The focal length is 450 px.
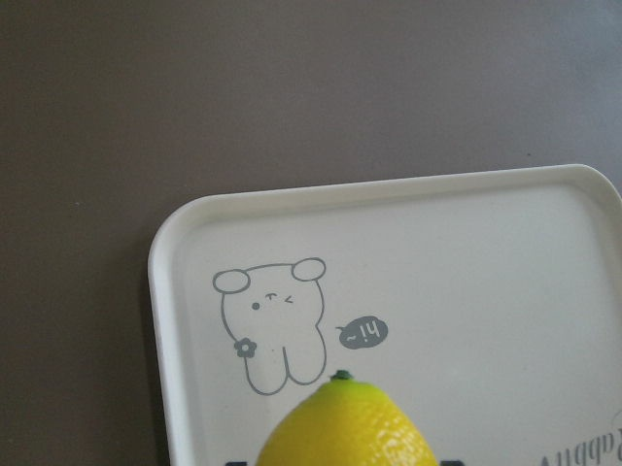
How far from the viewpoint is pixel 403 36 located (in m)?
0.30

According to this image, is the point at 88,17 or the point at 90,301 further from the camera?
the point at 88,17

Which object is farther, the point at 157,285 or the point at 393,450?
the point at 157,285

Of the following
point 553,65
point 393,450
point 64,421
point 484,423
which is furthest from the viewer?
point 553,65

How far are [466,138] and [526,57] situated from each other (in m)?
0.10

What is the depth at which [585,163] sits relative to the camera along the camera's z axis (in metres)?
0.33

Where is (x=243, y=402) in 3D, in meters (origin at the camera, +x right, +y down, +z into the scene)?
(-0.032, 0.080, 0.216)

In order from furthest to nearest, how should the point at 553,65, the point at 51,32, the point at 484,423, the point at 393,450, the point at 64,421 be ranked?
1. the point at 553,65
2. the point at 484,423
3. the point at 51,32
4. the point at 64,421
5. the point at 393,450

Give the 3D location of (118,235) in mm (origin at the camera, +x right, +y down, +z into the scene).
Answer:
(-93, 0, 218)

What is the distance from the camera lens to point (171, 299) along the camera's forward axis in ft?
0.70

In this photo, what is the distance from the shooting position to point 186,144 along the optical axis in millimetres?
239

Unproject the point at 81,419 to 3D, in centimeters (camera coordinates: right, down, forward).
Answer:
(-10.0, 8.0, 19.6)

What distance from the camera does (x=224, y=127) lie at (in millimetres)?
248

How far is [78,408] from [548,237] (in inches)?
11.26

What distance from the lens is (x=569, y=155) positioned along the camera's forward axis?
32.2cm

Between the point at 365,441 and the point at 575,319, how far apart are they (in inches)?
8.67

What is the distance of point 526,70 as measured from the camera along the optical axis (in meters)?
0.33

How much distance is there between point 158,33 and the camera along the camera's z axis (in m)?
0.25

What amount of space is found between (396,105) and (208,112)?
0.386 feet

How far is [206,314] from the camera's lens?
0.22 meters

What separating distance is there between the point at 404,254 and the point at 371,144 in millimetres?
70

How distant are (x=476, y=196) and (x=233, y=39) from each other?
0.18 m

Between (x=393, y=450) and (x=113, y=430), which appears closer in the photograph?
(x=393, y=450)
